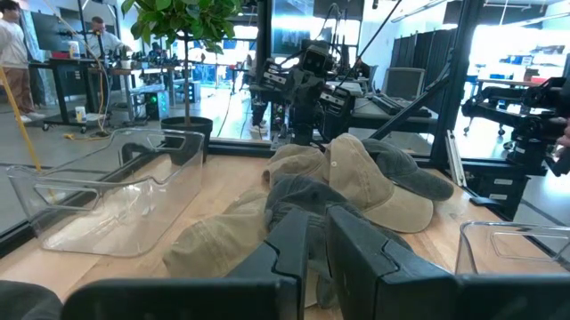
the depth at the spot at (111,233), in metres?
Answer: approximately 0.352 m
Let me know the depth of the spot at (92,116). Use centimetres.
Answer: approximately 389.9 cm
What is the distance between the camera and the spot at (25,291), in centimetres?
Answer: approximately 21.4 cm
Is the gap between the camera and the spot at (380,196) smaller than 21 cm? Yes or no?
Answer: no
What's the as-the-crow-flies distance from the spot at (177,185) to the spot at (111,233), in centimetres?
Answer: approximately 11.0 cm
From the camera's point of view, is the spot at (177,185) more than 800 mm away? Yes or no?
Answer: no
